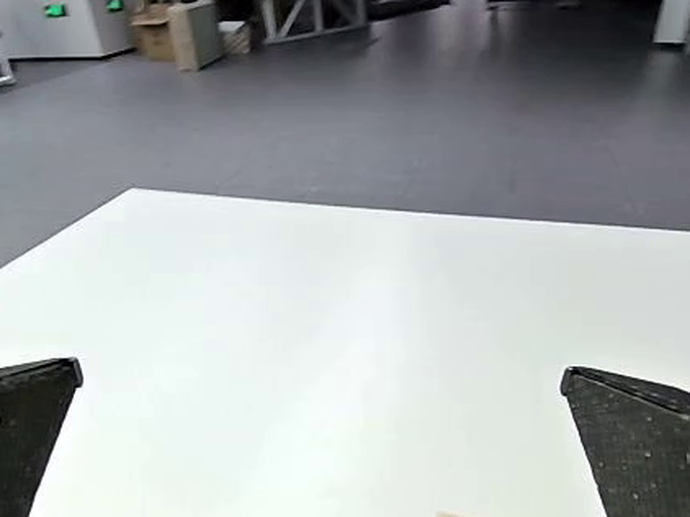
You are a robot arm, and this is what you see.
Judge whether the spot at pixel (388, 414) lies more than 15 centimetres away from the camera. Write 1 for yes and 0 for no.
1
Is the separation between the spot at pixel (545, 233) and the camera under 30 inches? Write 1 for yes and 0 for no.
1
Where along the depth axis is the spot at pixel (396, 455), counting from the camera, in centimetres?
About 25.1 centimetres
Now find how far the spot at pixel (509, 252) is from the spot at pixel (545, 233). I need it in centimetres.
About 5.3 centimetres
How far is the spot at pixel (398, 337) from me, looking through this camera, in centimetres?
About 33.9 centimetres
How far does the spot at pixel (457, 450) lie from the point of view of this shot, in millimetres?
About 253 millimetres
